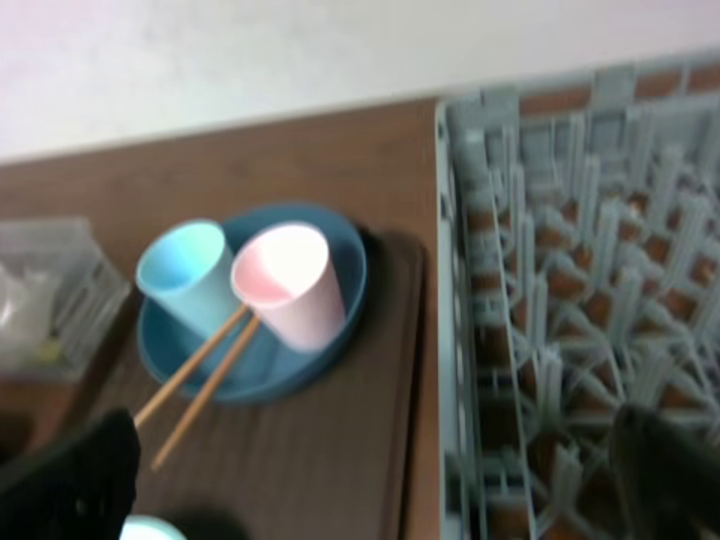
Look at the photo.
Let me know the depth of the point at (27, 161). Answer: 791 mm
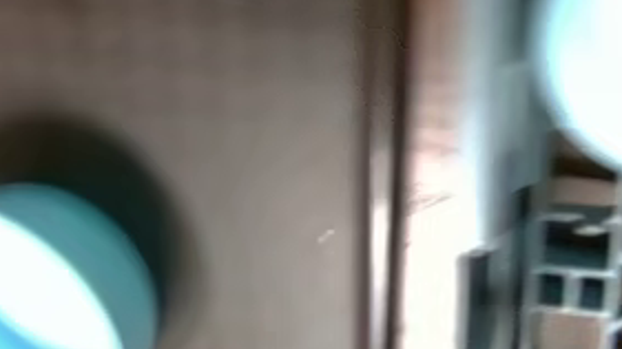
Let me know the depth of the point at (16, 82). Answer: 300 mm
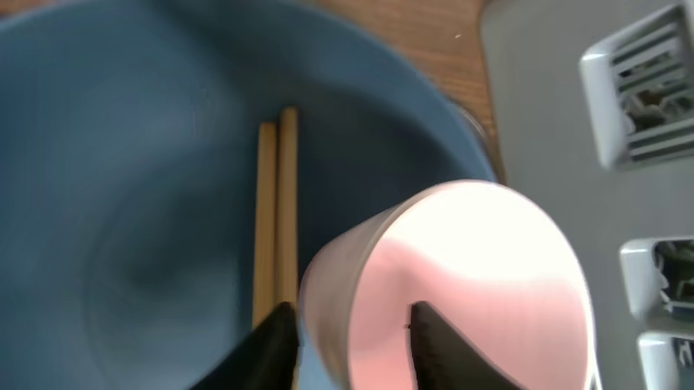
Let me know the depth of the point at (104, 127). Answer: 121 mm
